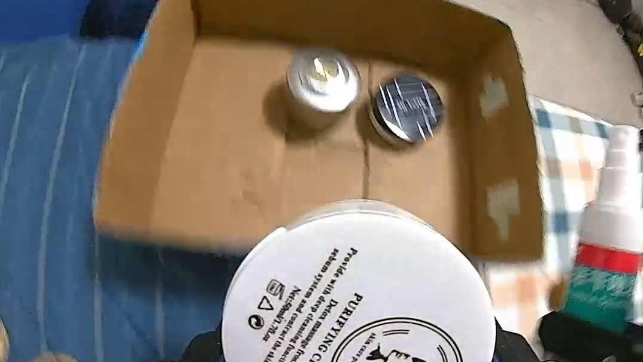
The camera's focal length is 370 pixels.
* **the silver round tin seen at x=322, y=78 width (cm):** 6.5
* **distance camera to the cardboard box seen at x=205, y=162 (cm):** 31.7
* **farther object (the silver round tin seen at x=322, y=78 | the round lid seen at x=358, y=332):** silver round tin
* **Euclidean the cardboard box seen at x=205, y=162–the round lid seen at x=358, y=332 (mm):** 283
